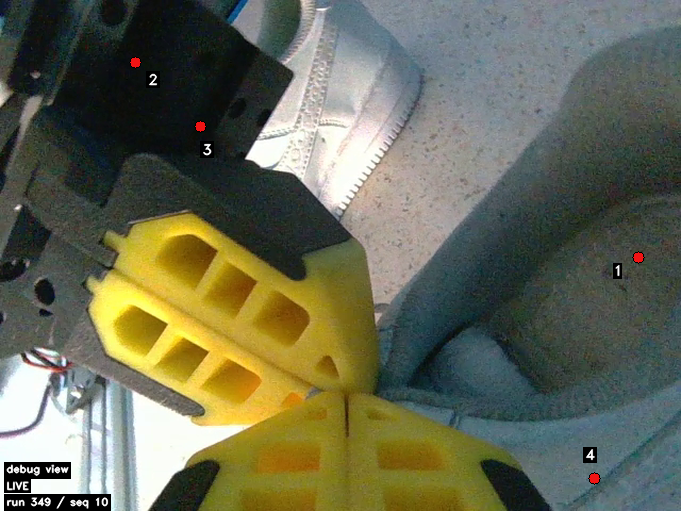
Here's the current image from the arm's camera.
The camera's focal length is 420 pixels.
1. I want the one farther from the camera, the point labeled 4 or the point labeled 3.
The point labeled 3
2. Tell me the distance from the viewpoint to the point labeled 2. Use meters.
0.092m
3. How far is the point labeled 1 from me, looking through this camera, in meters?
0.145m
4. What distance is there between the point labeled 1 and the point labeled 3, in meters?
0.150m
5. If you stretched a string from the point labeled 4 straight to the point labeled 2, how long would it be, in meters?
0.137m
